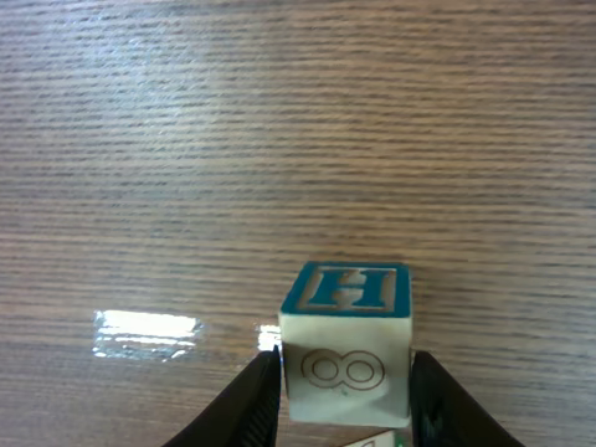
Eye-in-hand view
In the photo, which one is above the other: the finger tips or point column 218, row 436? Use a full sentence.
The finger tips appear above point column 218, row 436 in the photo.

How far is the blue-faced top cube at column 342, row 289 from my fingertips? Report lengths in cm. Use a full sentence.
Distance from the claw tips to the blue-faced top cube at column 342, row 289 is estimated at 2 cm.

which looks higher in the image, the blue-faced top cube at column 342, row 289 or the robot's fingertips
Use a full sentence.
In the image, the blue-faced top cube at column 342, row 289 appears higher than the robot's fingertips.

